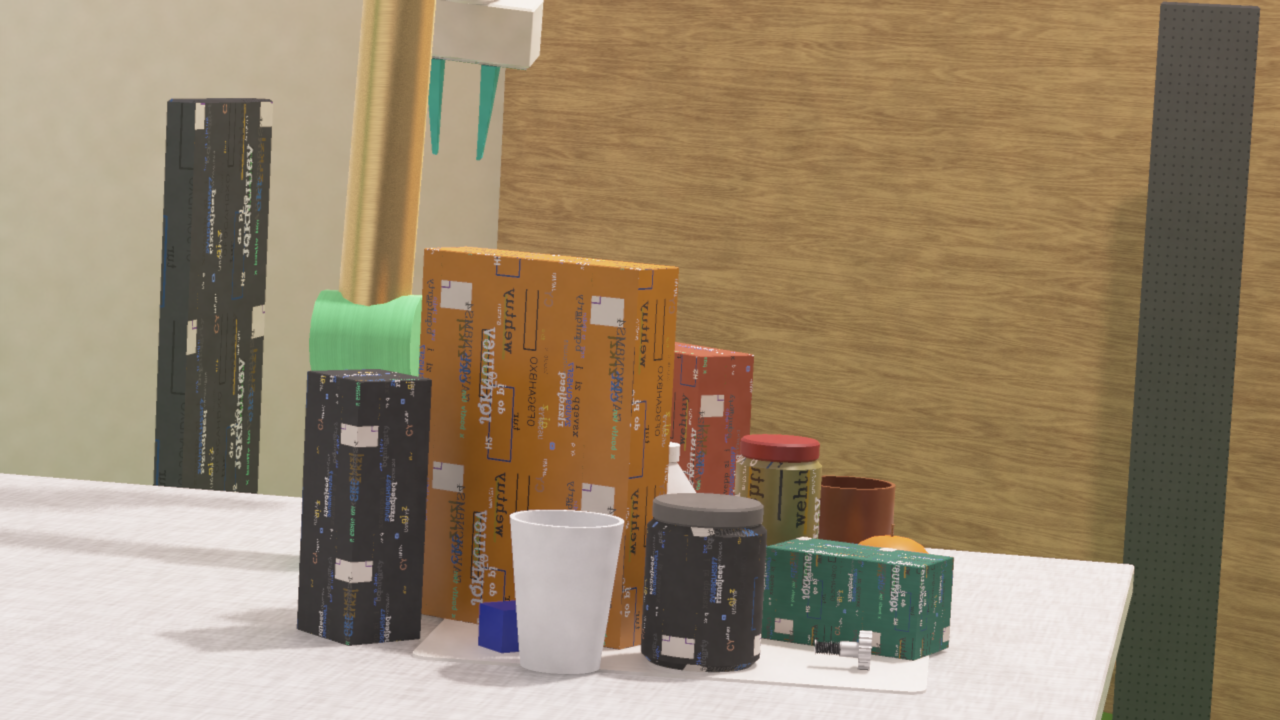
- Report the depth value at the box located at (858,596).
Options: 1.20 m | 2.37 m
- 2.37 m
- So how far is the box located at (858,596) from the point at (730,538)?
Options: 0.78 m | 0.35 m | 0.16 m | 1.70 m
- 0.16 m
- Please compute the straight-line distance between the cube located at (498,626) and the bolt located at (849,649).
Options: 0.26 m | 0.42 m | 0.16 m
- 0.26 m
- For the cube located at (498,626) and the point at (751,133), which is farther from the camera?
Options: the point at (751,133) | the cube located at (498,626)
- the point at (751,133)
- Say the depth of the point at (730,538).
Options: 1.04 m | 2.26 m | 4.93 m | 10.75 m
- 2.26 m
